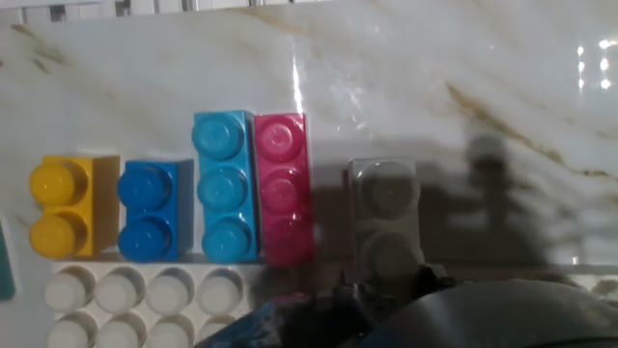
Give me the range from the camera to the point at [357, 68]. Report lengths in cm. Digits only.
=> 29.6
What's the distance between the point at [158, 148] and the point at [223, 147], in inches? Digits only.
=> 3.1
